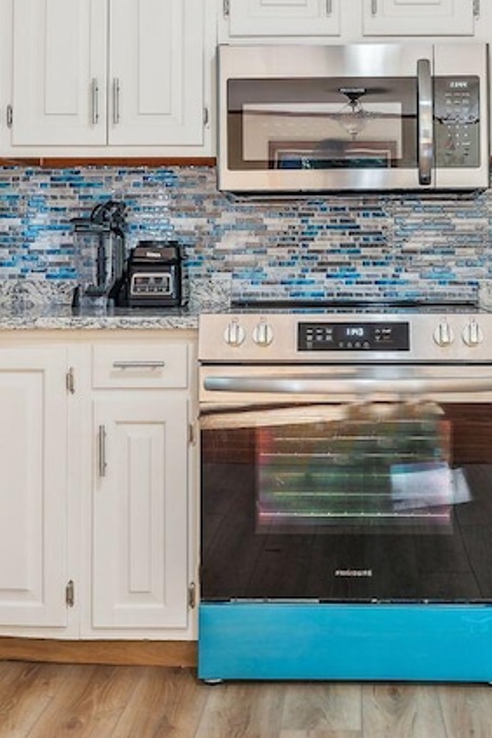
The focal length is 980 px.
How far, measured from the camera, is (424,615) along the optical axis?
2621 mm

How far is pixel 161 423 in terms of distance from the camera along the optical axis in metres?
2.73

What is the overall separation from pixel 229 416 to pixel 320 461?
267 mm

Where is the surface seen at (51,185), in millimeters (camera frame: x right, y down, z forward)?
(-643, -614, 3277)

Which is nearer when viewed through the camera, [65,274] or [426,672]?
[426,672]

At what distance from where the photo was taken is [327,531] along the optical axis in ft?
8.69

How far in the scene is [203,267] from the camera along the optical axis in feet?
10.6

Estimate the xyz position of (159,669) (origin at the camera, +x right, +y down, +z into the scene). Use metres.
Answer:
(-0.22, 0.80, 2.85)

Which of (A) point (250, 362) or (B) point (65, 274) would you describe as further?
(B) point (65, 274)

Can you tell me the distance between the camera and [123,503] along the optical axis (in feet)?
9.09

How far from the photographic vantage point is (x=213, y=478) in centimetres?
266

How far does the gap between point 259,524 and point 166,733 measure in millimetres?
526

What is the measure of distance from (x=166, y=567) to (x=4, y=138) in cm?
136

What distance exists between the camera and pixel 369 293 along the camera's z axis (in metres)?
3.18

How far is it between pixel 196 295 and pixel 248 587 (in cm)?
98

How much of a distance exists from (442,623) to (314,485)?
18.9 inches

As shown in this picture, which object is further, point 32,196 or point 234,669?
point 32,196

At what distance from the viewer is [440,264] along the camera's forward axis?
10.3 feet

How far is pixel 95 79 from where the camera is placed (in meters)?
2.95

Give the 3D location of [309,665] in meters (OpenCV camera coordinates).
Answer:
(0.17, 0.76, 2.68)

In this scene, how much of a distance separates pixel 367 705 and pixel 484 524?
531mm
